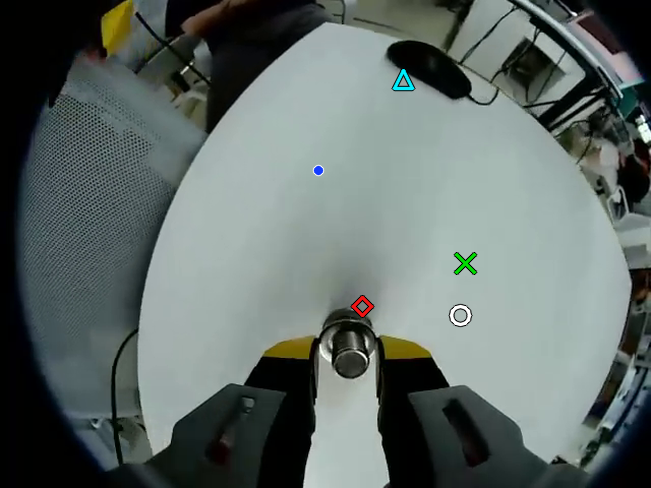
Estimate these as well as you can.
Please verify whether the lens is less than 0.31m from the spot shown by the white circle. Yes.
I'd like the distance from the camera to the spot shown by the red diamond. It's roughly 0.164m from the lens.
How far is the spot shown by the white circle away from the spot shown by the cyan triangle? That's roughly 0.260m.
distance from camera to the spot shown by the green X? About 0.168m.
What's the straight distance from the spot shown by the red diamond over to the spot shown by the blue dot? I'd say 0.119m.
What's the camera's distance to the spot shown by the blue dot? Maybe 0.176m.
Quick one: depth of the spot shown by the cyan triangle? Approximately 0.190m.
